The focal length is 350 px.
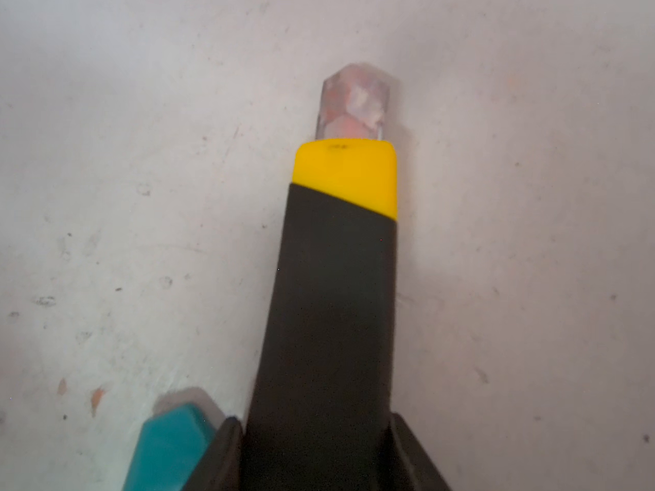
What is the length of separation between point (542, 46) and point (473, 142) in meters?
0.034

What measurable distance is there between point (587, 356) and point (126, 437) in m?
0.136

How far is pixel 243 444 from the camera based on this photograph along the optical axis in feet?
0.279

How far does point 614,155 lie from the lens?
10.2cm

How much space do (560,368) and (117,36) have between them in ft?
0.555

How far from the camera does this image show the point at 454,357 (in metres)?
0.101

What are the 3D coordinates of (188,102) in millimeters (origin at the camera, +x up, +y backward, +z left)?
(44, -110, 46)

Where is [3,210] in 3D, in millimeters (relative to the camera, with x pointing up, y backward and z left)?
(11, -112, 112)

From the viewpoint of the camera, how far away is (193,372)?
10.5 centimetres

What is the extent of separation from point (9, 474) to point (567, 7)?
220 mm

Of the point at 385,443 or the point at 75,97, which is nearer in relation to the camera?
the point at 385,443

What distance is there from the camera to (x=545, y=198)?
10.2 centimetres

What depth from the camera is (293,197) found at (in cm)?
9.6

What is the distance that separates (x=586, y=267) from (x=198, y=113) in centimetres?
12.4

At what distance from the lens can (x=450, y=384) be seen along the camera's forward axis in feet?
0.330

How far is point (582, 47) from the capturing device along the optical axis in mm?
105

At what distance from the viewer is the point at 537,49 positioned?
4.15 inches

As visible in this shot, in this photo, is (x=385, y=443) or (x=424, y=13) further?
(x=424, y=13)

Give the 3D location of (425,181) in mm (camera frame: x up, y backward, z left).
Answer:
(18, -105, -29)
